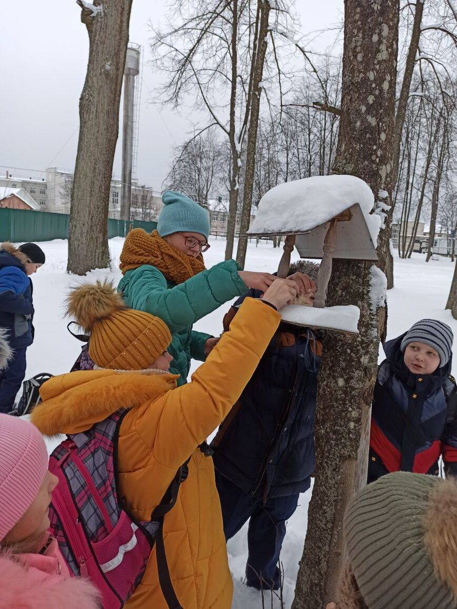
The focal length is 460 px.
Does the fur pompom at (93, 303) measure less than 0.1 m from side to side?
Answer: No.
What's the overall length of the mustard knit hat with pompom at (117, 328)? Roughly is fine.
Answer: The object referred to as the mustard knit hat with pompom at (117, 328) is roughly 0.3 m long.
Measure the width of the mustard knit hat with pompom at (117, 328) from the image. Roughly is fine.
Answer: To fit around the mustard knit hat with pompom at (117, 328), the fingers should spread 0.2 m.
Quick check: the teal knitted hat at (182, 215) wider than 0.46 m?
Answer: No.
If I'm looking through this camera, how far away is the fur pompom at (93, 303)? Roughly is fine.
Answer: In this image, the depth of the fur pompom at (93, 303) is roughly 1.3 m.
What is the longest measurement of the backpack at (30, 394)? Roughly is fine.
Answer: In the real world, the longest dimension of the backpack at (30, 394) is about 0.3 m.
